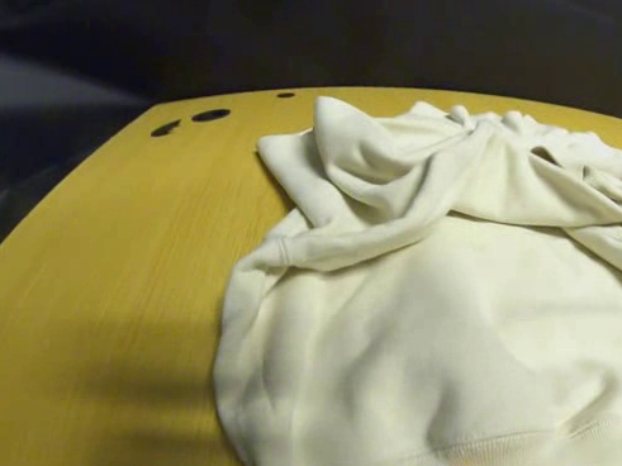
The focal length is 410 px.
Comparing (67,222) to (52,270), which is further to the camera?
(67,222)

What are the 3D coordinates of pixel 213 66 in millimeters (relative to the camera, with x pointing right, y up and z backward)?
(-163, 320, -611)

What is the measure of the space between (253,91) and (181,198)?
1.288 ft

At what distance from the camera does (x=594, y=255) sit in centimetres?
22.7

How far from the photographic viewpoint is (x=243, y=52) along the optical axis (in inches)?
23.27

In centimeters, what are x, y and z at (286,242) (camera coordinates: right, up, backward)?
(-1.3, -0.6, -22.1)

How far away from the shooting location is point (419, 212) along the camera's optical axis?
227 mm

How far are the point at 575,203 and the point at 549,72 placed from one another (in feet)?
1.61

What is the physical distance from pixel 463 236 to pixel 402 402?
0.456 feet

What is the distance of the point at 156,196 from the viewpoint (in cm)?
35.7

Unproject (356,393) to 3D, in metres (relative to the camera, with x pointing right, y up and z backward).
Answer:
(0.018, -0.075, -0.154)

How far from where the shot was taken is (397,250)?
9.04 inches

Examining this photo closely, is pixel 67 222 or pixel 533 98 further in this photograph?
pixel 533 98

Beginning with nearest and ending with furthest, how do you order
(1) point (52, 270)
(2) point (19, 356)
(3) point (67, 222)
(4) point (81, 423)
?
(4) point (81, 423), (2) point (19, 356), (1) point (52, 270), (3) point (67, 222)

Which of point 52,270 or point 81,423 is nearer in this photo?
point 81,423

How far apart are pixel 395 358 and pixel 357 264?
7.5 centimetres

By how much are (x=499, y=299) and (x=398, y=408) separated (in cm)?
9.3

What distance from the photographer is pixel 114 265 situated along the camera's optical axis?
0.27 metres

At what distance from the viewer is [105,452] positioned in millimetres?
144

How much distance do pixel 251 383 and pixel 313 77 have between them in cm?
59.4

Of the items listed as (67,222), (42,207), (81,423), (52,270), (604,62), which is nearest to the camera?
(81,423)

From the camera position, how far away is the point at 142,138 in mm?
526

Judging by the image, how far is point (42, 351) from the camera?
7.96 inches
